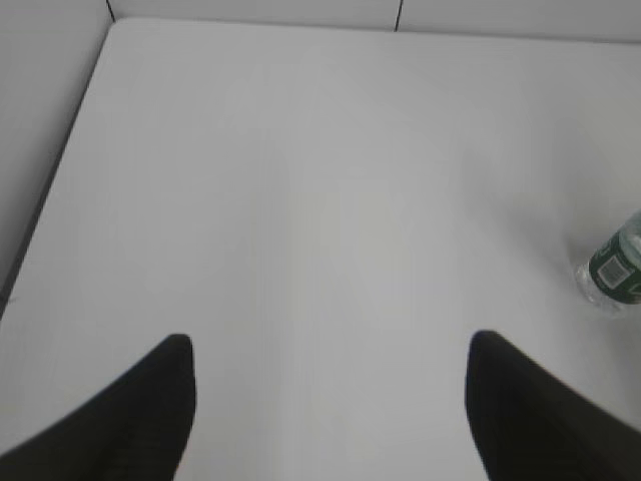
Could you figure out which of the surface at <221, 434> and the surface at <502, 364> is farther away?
surface at <221, 434>
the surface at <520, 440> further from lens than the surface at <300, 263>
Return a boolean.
False
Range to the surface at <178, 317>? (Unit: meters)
0.467
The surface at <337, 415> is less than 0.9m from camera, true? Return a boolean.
True
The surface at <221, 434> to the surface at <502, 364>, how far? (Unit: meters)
0.364
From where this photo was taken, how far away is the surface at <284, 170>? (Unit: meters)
0.576
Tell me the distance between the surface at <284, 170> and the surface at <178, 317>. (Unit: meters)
0.208
